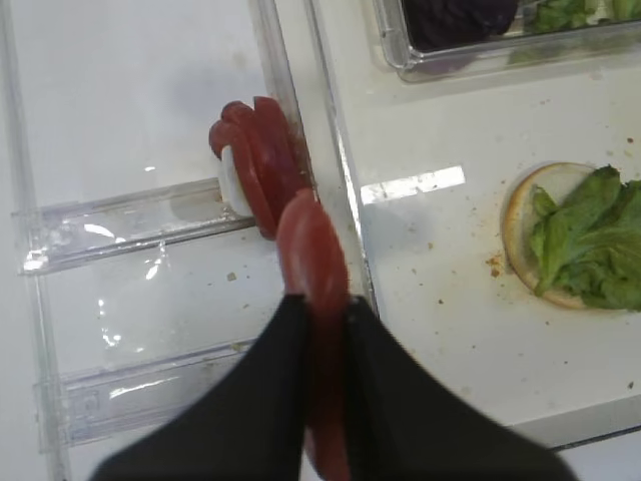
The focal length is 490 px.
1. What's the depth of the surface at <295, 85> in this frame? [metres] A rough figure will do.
0.32 metres
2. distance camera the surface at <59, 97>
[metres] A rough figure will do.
0.32 metres
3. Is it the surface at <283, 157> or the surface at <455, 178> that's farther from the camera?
the surface at <455, 178>
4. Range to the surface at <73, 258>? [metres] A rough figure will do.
0.30 metres
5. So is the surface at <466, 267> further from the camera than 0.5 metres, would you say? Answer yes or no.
no
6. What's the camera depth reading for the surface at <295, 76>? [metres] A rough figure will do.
0.32 metres
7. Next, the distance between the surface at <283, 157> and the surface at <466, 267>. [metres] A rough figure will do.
0.14 metres
